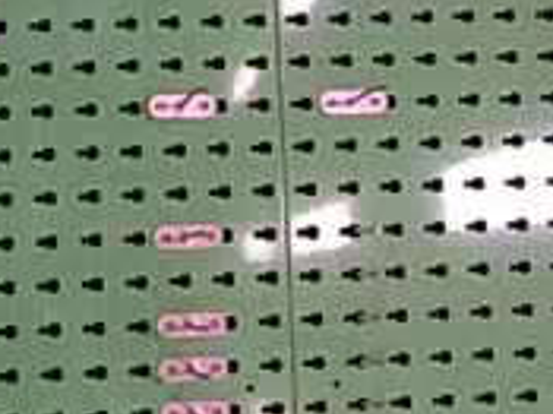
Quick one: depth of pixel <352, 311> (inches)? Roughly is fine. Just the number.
32
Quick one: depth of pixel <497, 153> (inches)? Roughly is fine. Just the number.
34
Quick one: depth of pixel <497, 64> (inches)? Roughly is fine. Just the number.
35
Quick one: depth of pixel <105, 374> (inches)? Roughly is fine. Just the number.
29
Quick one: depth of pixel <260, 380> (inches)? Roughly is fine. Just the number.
30
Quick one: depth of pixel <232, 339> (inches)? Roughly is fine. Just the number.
30
